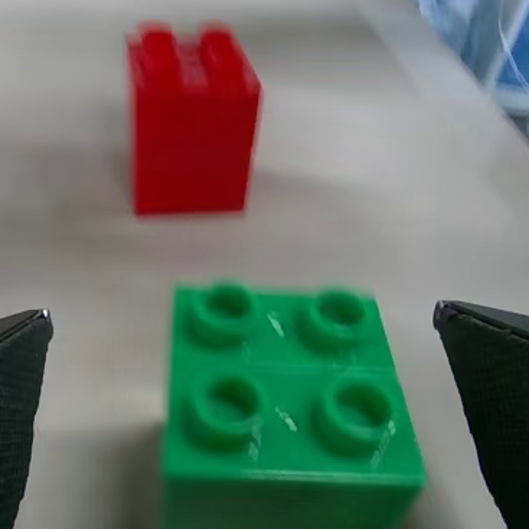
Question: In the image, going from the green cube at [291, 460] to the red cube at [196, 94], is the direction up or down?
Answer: up

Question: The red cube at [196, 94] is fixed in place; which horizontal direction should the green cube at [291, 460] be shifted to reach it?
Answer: left

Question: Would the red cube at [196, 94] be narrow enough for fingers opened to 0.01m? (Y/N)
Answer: N

